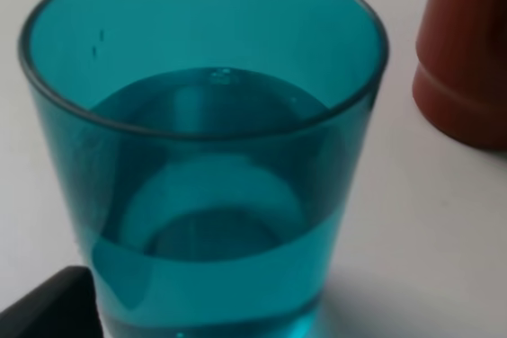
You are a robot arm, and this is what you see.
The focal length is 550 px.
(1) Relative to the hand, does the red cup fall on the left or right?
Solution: With the gripper as reference, the red cup sits to the right.
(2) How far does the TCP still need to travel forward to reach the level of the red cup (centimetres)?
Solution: In the gripper's forward direction, the gap from the tips to the red cup measures 11.0 centimeters.
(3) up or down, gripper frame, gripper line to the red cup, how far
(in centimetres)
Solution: Relative to where the jaws point in the wrist view, the red cup is 1.1 centimeters up.
